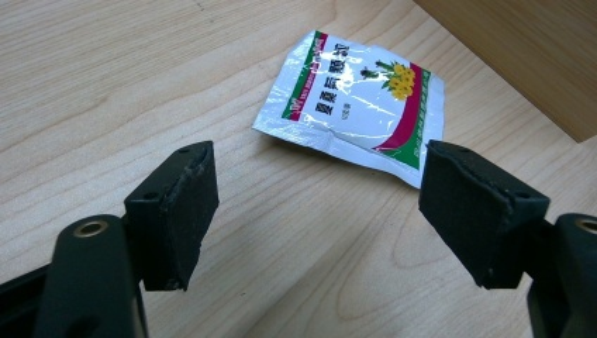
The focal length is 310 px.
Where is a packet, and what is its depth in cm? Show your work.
Pixel: (354, 106)
Endpoints: (280, 75), (442, 133)
Apparent size = √((442 - 280)² + (133 - 75)²) = 172 px
True size ≈ 8.0 cm
Depth = focal length · true size / apparent size = 310 · 8.0 / 172 = 14.4 cm
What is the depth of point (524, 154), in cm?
14.7
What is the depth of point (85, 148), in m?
0.124
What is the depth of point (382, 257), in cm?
12.0
